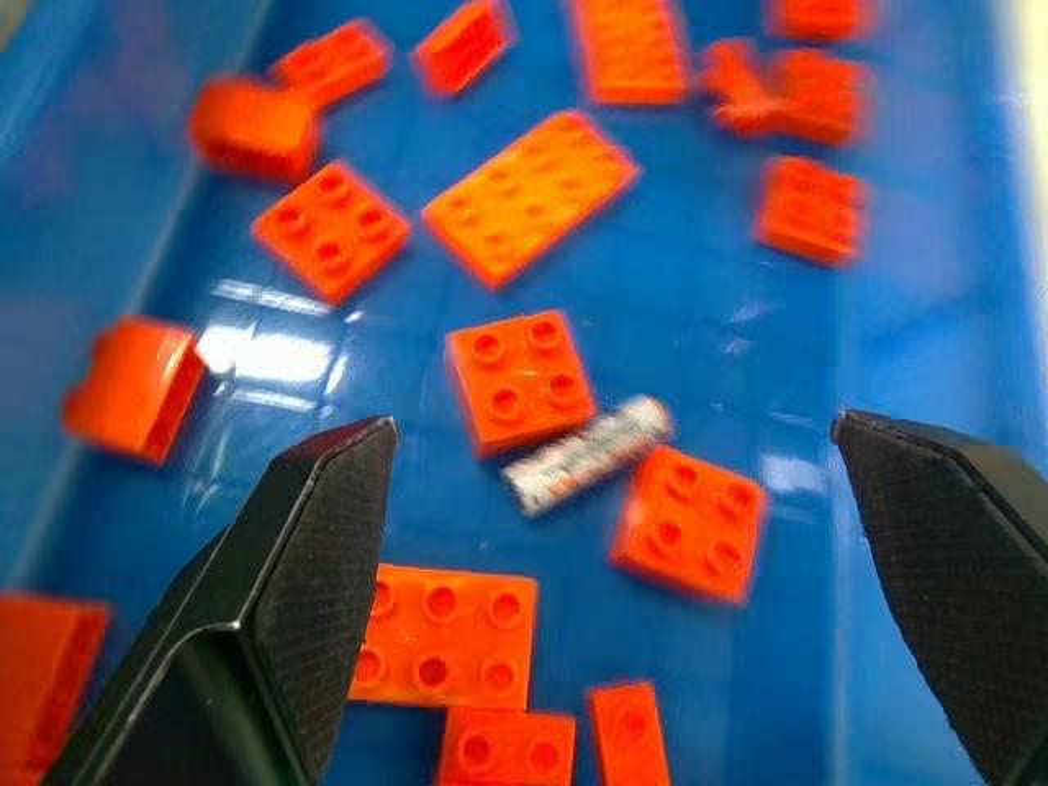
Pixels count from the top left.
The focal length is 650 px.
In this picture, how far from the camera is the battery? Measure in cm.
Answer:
16.6cm
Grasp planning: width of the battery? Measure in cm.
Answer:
1.3cm
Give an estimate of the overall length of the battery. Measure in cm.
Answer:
4.5cm
